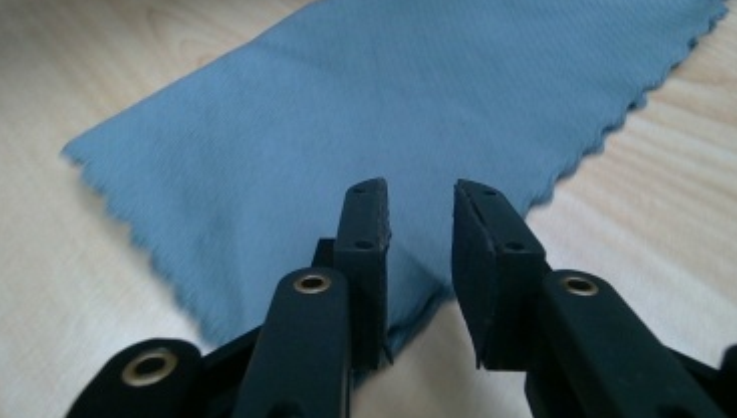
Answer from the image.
Would the cloth at column 442, row 73 be more than 11 cm from the camera in this shot? Yes or no?
Answer:
Yes.
Say the depth of the spot at pixel column 527, row 286. I need it in cm. A rough figure will do. Tell me briefly.
Answer:
Around 7 cm.
Judging from the image, how far is the spot at pixel column 424, row 197 from the cloth at column 442, row 73? I need it in cm. A rough figure will do. Tell me briefly.
Answer:
approx 6 cm
Camera-to-spot at pixel column 3, row 201 range? I need it in cm. A rough figure will do. Tell me briefly.
Answer:
I'd estimate 15 cm.
